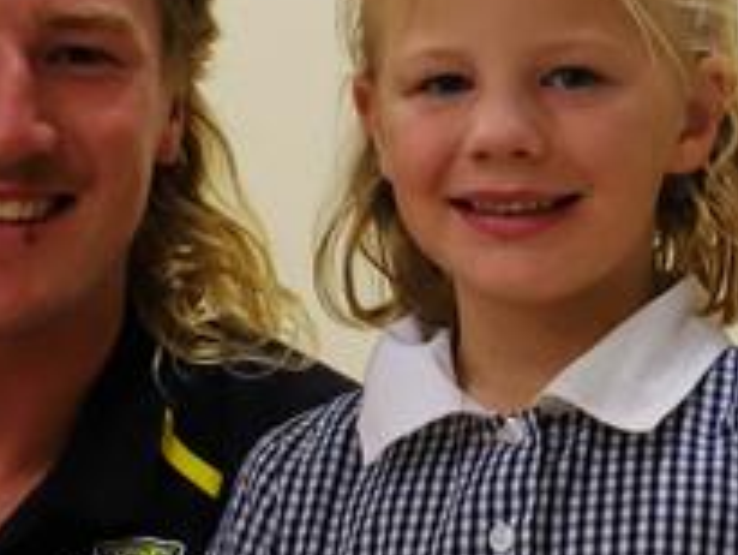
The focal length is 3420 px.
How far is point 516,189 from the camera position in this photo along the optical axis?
64.0 inches

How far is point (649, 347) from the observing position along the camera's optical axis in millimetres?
1665

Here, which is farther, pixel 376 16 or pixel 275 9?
pixel 275 9

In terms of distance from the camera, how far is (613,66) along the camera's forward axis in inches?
64.5

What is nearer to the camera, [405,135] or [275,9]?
[405,135]

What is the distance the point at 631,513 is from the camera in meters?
1.63

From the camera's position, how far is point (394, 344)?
1.74m

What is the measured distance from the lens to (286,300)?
2115 millimetres

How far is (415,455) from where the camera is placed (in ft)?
5.59

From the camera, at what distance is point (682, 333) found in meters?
1.68

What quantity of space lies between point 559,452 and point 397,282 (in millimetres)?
174

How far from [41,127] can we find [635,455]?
40cm

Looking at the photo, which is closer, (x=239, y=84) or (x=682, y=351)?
(x=682, y=351)

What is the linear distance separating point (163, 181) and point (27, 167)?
0.69ft

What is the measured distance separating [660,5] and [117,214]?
1.29 feet

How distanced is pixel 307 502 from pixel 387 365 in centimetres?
8

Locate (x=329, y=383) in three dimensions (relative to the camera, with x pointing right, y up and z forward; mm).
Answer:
(-23, -63, 2020)

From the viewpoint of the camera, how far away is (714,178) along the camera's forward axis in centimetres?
172

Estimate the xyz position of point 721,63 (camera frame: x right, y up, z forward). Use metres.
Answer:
(0.17, 0.11, 1.69)

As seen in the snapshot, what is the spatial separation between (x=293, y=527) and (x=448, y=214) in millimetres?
192

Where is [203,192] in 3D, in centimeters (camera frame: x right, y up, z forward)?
(-10, 5, 207)
